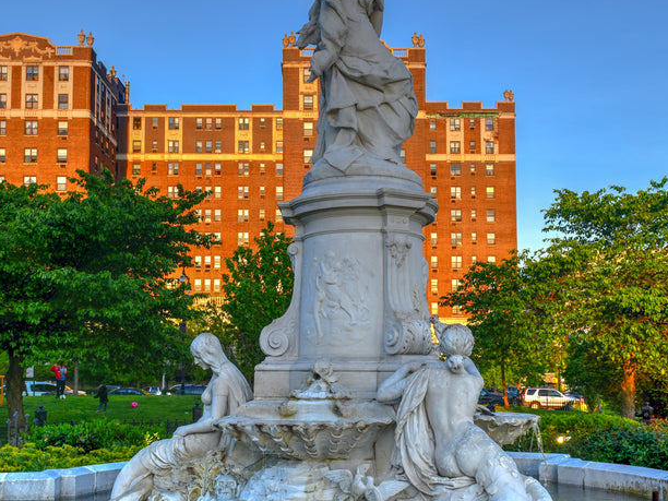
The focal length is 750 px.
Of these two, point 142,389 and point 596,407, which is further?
point 142,389

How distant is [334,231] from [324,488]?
10.4 feet

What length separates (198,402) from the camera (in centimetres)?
3436

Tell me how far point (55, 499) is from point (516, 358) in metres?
22.7

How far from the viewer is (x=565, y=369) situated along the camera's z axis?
110ft

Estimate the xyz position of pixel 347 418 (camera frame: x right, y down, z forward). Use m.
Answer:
(0.14, 1.71, 7.51)

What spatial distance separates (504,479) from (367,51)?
593 centimetres

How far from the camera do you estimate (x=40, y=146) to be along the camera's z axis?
77.2m

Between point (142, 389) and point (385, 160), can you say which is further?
point (142, 389)

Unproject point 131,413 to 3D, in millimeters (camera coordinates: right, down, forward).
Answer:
(-7560, 6082, 27704)

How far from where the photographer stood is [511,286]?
26.4 m

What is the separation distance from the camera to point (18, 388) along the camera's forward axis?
1962cm

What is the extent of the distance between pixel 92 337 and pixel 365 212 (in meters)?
11.5

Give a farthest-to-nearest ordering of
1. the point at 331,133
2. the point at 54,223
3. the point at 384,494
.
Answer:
the point at 54,223
the point at 331,133
the point at 384,494

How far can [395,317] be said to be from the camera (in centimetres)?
893

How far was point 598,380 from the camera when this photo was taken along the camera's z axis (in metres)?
29.9

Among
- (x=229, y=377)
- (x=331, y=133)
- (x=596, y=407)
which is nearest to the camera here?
(x=229, y=377)

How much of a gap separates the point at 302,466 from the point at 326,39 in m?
5.48

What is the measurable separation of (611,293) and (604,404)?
43.8 feet

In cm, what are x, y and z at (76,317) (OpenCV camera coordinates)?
(-639, 167, 1859)

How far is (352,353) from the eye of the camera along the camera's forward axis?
8.90 meters

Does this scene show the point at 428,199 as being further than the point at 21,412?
No

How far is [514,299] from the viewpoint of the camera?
24885mm
